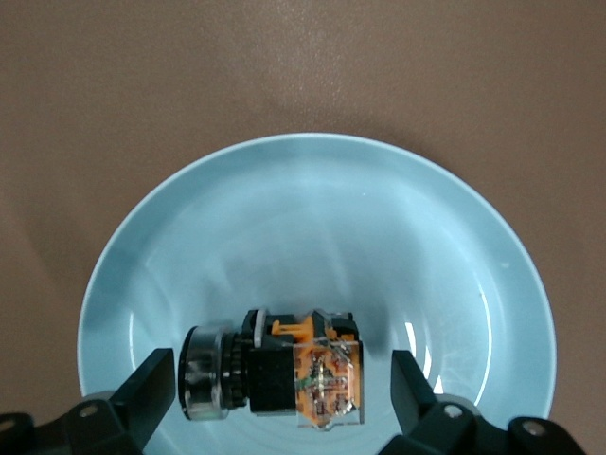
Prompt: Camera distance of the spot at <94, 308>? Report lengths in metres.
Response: 0.144 metres

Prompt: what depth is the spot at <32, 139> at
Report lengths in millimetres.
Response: 152 millimetres

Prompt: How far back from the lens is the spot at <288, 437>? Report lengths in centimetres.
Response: 16.7 centimetres

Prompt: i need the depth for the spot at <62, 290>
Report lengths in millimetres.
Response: 163 millimetres

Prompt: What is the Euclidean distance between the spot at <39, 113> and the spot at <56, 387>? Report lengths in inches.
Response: 4.9 inches

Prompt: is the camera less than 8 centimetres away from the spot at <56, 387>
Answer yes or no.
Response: no

